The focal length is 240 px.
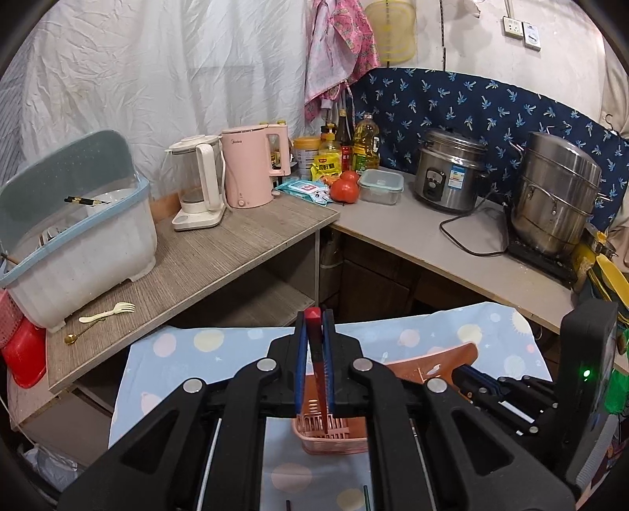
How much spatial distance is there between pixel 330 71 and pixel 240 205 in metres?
0.74

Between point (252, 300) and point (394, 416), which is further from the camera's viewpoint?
point (252, 300)

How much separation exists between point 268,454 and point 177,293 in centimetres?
31.4

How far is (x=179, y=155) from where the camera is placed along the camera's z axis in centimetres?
59.6

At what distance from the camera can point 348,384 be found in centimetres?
7.3

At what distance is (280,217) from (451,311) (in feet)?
1.53

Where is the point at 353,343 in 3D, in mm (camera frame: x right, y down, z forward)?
(16, 37, 97)

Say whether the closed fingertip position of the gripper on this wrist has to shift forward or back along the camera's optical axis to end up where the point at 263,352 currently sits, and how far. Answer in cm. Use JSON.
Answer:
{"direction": "forward", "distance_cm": 22.0}

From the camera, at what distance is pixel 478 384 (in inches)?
5.65

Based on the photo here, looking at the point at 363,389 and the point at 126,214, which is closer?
the point at 363,389

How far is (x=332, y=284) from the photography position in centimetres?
94.7

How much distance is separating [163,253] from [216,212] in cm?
17.9

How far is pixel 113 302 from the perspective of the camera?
1.156ft

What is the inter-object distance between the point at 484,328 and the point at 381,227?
1.243 feet

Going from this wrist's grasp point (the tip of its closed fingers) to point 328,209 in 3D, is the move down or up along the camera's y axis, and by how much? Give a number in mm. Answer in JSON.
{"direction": "up", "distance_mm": 161}

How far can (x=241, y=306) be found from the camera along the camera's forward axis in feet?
2.68

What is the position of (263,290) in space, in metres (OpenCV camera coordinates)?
(-0.193, 0.131, 0.888)

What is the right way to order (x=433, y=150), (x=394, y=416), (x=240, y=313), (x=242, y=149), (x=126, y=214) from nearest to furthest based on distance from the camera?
1. (x=394, y=416)
2. (x=126, y=214)
3. (x=242, y=149)
4. (x=433, y=150)
5. (x=240, y=313)

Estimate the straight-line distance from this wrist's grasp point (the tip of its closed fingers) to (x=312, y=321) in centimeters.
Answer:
1.9

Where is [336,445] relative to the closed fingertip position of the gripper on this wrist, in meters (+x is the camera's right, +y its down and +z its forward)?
(0.019, 0.127, 0.029)

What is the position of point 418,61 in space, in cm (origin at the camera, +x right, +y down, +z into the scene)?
(48.4, -89.9, 77.6)

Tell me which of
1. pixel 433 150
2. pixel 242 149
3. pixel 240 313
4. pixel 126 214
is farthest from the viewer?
pixel 240 313

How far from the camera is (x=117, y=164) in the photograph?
1.237 ft

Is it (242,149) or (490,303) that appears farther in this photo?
(242,149)

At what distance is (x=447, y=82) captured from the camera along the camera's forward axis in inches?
26.97

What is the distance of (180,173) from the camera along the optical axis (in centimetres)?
62.6

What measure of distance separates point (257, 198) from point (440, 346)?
0.59 m
